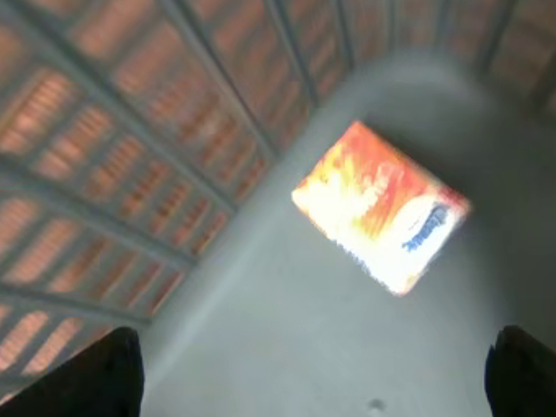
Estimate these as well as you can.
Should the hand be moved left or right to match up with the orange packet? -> right
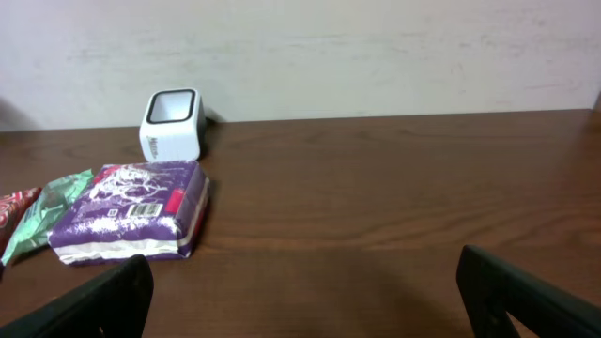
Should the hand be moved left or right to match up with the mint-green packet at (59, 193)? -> left
